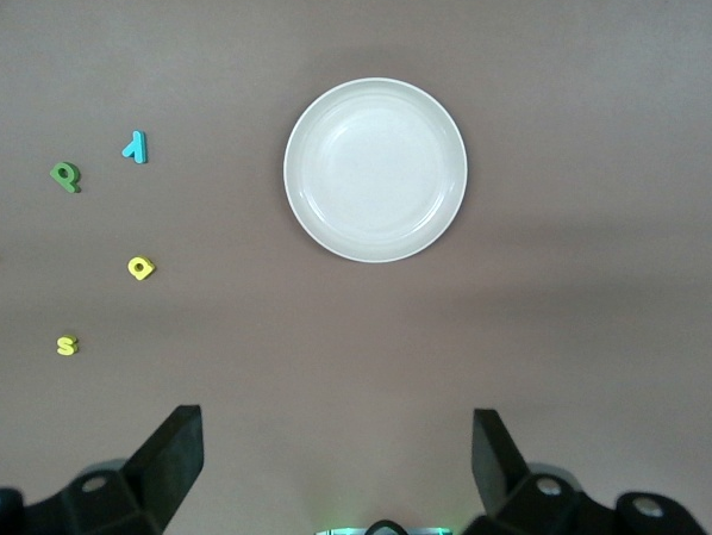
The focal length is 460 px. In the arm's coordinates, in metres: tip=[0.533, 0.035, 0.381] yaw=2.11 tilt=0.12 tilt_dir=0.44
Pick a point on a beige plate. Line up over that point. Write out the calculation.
Beige plate: pixel (375, 169)
Spot straight below the gripper: (362, 225)
Error right in the image ~ 0.016 m
Error up in the image ~ 0.064 m
Image right, in the arm's axes = (cos(yaw), sin(yaw)) = (cos(2.11), sin(2.11)) = (-0.513, 0.858)
Image up, in the arm's axes = (-sin(yaw), cos(yaw)) = (-0.858, -0.513)
Move = error right * image right + error up * image up = 0.016 * (-0.513, 0.858) + 0.064 * (-0.858, -0.513) = (-0.063, -0.019) m
Goal = tip + move = (0.533, 0.035) + (-0.063, -0.019) = (0.470, 0.016) m
Length of the move = sqrt((-0.063)**2 + (-0.019)**2) = 0.066 m
Already lined up (within 0.02 m)? 0.066 >= 0.02, so no
